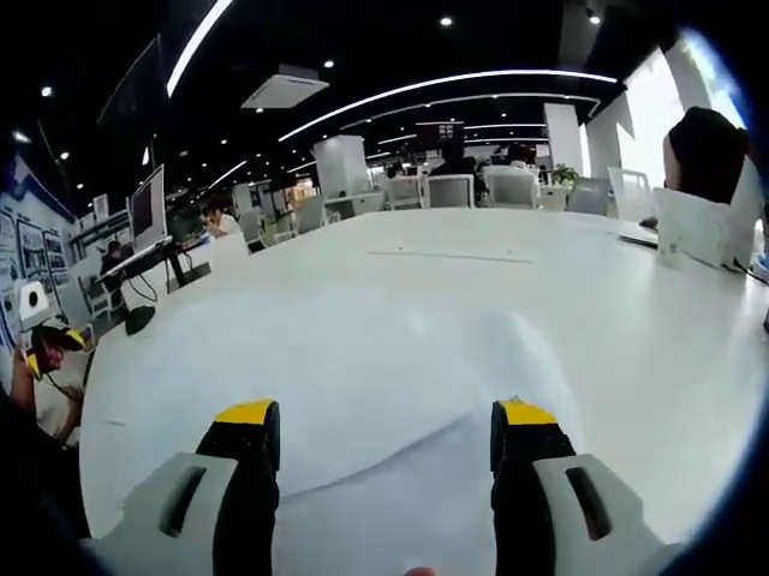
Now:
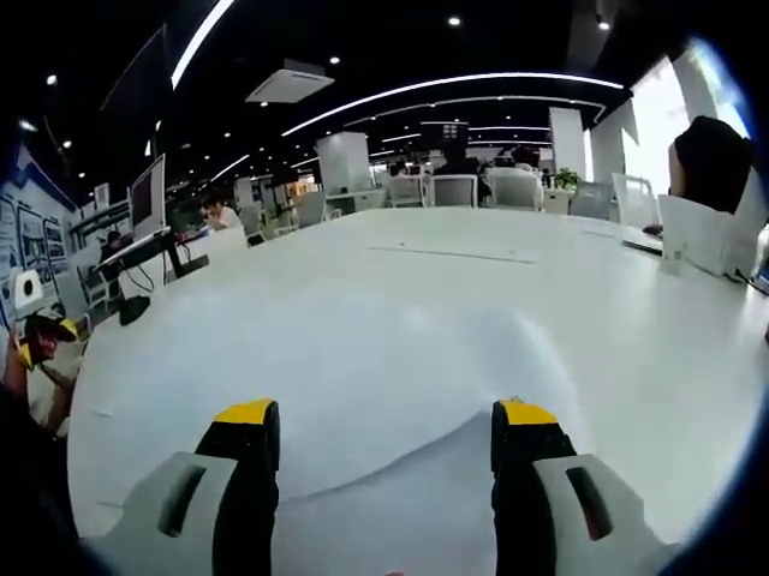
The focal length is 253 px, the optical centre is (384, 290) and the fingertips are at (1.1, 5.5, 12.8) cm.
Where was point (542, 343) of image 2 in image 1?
[538, 340]
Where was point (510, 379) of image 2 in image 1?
[506, 375]
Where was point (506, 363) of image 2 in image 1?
[503, 359]
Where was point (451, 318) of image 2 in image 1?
[452, 317]
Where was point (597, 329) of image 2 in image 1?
[592, 324]
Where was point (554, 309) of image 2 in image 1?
[550, 305]
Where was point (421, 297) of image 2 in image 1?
[419, 299]
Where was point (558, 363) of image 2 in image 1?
[553, 358]
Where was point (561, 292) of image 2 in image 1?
[557, 289]
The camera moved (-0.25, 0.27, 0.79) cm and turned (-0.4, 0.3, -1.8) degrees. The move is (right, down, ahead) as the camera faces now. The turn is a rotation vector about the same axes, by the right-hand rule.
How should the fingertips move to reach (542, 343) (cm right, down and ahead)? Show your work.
Same point in image 1: (538, 340)
Lens distortion: too large to triangulate
Depth by eye ≈ 16.6 cm
Right of the camera ≈ 12.3 cm
Down from the camera ≈ 4.1 cm
Offset = (right, down, depth) - fingertips = (12.3, 4.1, 16.6) - (1.1, 5.5, 12.8) = (11.2, -1.4, 3.8) cm
Between the fingers? no
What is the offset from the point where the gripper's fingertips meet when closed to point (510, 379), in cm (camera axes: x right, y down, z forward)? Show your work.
Same point in image 1: (506, 375)
Lens distortion: too large to triangulate
Depth by eye ≈ 14.1 cm
Right of the camera ≈ 8.1 cm
Down from the camera ≈ 5.7 cm
Offset = (right, down, depth) - fingertips = (8.1, 5.7, 14.1) - (1.1, 5.5, 12.8) = (7.0, 0.2, 1.3) cm
Between the fingers? no
